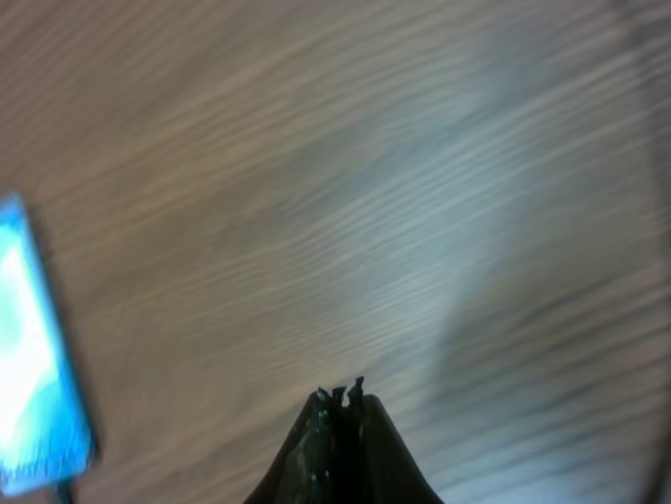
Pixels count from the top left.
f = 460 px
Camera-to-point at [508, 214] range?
about 19.7 centimeters
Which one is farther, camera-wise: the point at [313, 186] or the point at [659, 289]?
the point at [313, 186]
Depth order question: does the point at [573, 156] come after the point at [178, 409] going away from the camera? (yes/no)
no
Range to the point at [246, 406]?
about 23.9 centimeters
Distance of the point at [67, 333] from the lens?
about 27.3 centimeters
